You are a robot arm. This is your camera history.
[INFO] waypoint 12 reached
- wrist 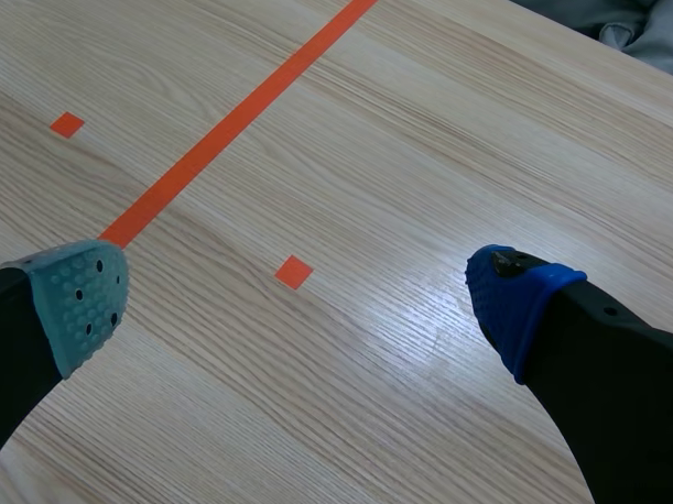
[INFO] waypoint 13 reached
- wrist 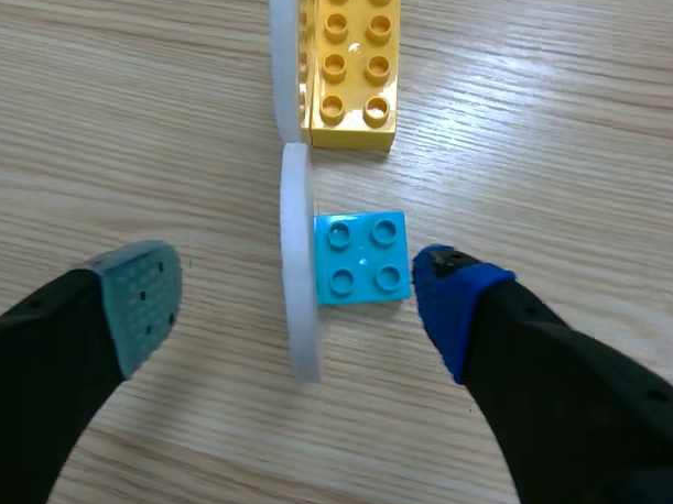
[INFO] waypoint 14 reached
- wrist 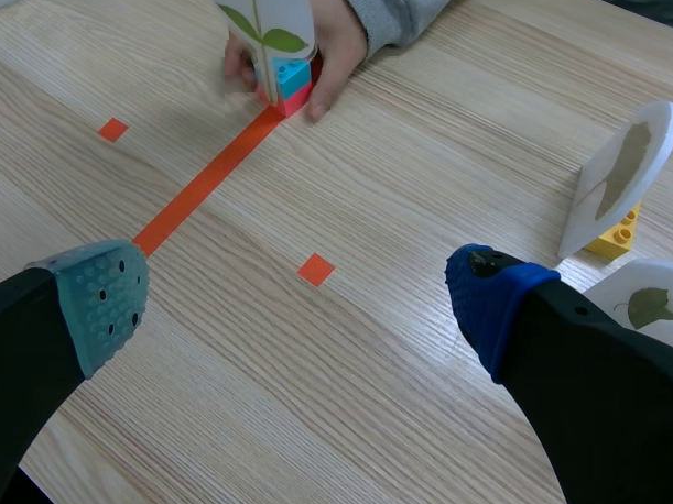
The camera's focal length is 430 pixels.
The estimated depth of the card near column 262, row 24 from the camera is 28.6 centimetres.
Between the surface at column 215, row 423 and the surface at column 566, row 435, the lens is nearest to the surface at column 566, row 435.
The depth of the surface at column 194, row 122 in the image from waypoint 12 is 35.0 centimetres.
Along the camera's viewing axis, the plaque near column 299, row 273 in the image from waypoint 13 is 9.8 centimetres out.
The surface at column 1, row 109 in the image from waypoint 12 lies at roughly 33.4 centimetres from the camera.
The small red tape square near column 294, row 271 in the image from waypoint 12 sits 30.5 centimetres from the camera.
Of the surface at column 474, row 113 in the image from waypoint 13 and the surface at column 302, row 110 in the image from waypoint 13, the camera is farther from the surface at column 474, row 113 in the image from waypoint 13.
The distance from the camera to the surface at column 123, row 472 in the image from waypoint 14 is 25.9 centimetres.
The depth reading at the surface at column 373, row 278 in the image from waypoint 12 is 30.9 centimetres.
